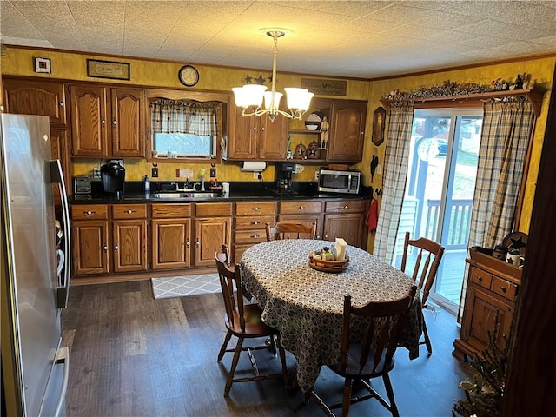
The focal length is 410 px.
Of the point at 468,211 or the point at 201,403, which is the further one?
the point at 468,211

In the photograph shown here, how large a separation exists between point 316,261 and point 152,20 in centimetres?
199

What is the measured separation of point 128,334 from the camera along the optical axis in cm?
352

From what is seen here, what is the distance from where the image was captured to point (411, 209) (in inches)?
198

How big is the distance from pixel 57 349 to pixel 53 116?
3.15 m

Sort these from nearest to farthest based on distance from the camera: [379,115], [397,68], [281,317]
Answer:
[281,317] < [397,68] < [379,115]

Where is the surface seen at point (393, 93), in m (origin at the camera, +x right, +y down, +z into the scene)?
(1.36, -1.35, 4.80)

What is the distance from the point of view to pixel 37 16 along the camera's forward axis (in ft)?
9.00

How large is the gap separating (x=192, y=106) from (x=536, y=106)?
3707 millimetres

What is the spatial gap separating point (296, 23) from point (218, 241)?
2940mm

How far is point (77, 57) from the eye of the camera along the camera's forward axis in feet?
14.2

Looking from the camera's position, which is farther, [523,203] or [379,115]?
[379,115]

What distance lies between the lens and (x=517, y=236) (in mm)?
3182

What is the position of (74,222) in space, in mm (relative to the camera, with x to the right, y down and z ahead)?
(-2154, 152, 4344)

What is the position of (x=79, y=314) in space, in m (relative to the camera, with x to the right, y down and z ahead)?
(-1.85, 0.98, 3.83)

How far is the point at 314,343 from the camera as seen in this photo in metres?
2.36

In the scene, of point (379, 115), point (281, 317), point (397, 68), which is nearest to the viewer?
point (281, 317)

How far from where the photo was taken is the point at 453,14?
7.36 ft

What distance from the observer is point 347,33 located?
2.80 m

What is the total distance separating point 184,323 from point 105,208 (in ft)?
5.27

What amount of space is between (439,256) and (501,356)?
1.69 metres

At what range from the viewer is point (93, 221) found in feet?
14.5

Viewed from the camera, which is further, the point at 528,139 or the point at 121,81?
the point at 121,81
